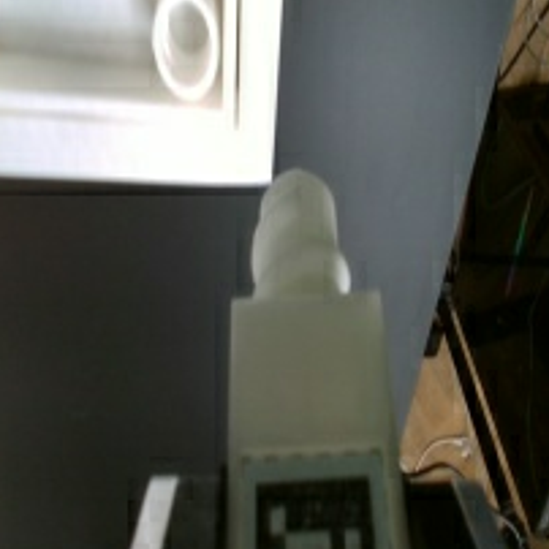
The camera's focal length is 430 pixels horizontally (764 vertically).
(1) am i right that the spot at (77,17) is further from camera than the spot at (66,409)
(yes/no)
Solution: No.
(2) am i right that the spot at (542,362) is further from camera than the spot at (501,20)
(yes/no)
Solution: Yes.
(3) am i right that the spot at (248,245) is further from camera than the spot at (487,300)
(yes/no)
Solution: No.
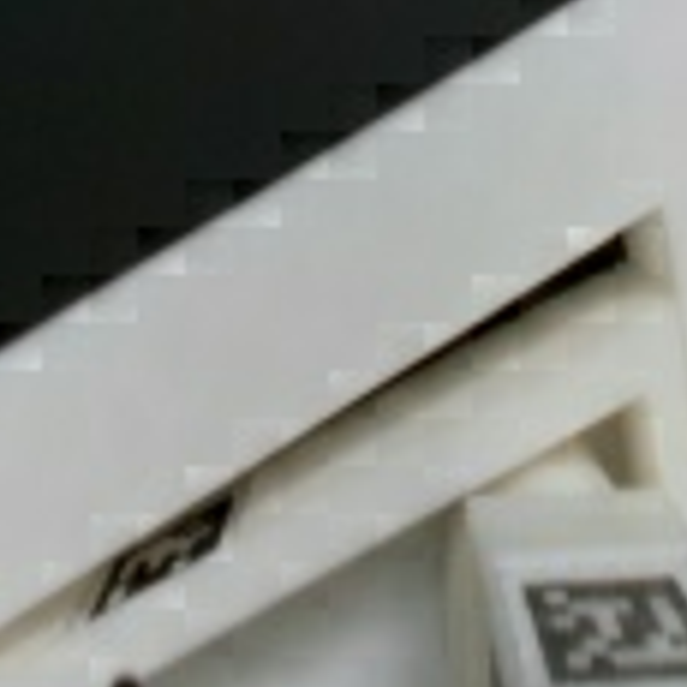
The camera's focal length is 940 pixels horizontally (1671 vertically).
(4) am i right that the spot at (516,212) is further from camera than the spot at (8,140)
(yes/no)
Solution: No.
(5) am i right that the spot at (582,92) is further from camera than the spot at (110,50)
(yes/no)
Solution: No.
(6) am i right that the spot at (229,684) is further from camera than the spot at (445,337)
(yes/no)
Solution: Yes.
